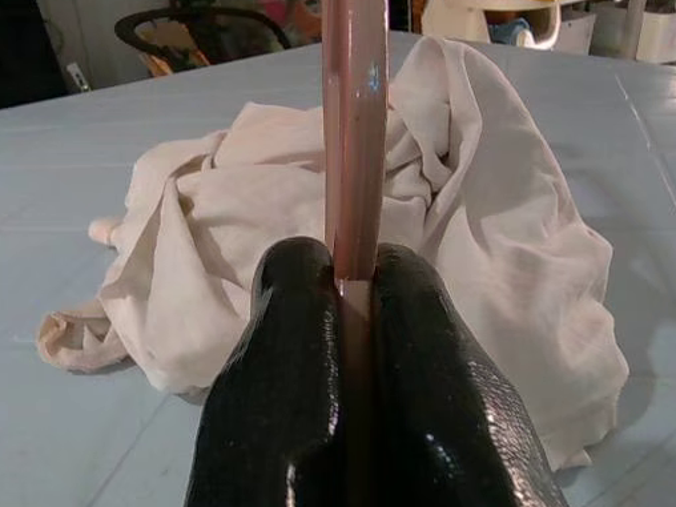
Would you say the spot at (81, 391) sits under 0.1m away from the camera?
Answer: No
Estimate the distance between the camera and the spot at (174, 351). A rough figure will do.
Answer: 0.18m
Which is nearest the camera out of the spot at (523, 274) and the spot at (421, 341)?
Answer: The spot at (421, 341)
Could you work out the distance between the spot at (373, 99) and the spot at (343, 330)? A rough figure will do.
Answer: 0.03m
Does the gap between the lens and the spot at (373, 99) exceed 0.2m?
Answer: No
